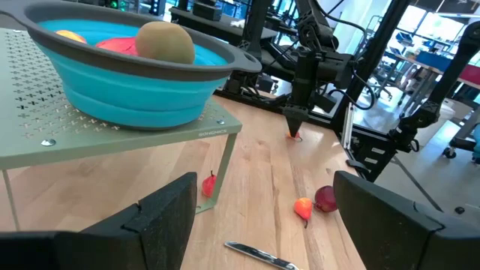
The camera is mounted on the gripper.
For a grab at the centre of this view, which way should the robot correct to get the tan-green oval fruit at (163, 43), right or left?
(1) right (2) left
(2)
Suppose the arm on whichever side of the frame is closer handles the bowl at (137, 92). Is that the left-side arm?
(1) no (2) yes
(2)
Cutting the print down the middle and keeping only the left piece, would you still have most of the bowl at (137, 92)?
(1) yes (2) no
(1)
